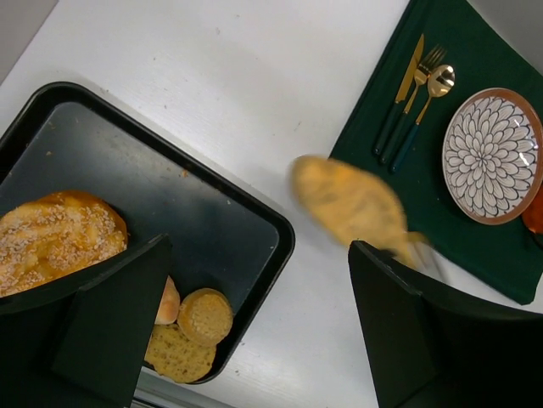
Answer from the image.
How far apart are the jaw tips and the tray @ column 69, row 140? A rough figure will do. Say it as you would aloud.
three hundred twenty-eight millimetres
